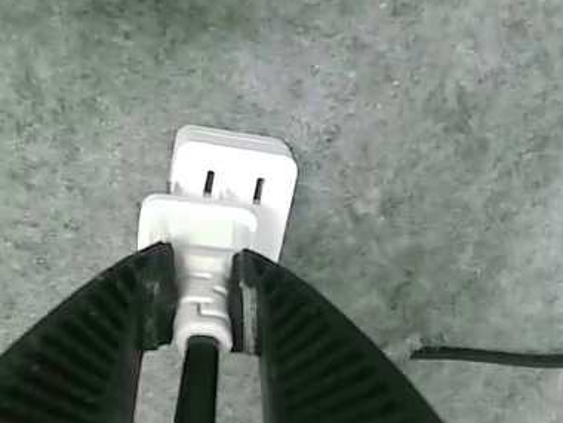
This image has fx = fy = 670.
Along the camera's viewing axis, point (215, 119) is 17 centimetres out.
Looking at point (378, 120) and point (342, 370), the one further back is point (378, 120).
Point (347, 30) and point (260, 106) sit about 3 centimetres from each other.
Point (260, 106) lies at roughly 17 centimetres from the camera.
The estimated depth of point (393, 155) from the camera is 18 centimetres.
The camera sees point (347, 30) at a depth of 16 centimetres.
